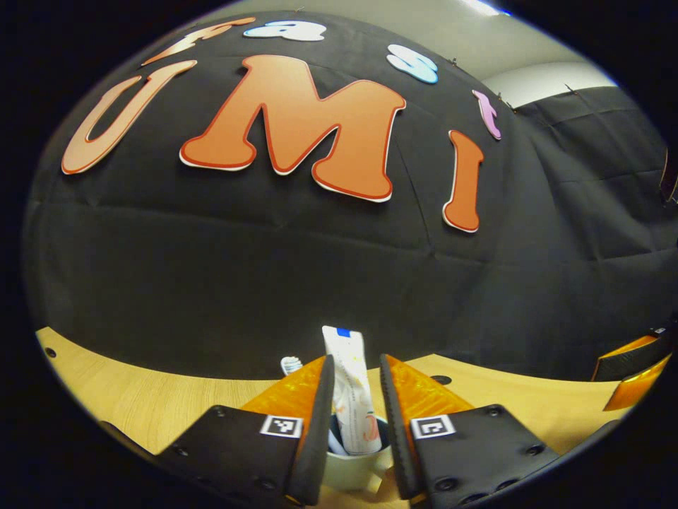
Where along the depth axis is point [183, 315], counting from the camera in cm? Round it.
30
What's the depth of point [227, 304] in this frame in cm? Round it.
34
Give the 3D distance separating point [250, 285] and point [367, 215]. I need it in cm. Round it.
26
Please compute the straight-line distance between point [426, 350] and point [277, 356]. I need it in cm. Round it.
43
